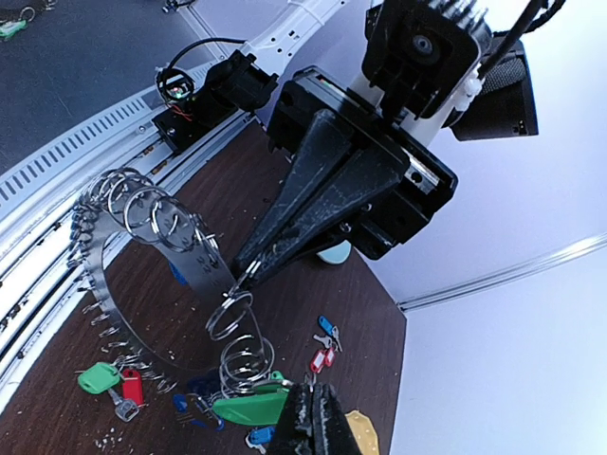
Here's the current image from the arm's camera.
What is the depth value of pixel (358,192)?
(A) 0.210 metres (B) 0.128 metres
(B)
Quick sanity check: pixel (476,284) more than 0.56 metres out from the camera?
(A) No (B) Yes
(B)
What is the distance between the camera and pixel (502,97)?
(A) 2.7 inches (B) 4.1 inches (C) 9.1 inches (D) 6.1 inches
(D)
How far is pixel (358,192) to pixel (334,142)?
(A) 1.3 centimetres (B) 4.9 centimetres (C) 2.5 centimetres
(C)
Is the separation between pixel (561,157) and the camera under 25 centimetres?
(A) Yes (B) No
(B)
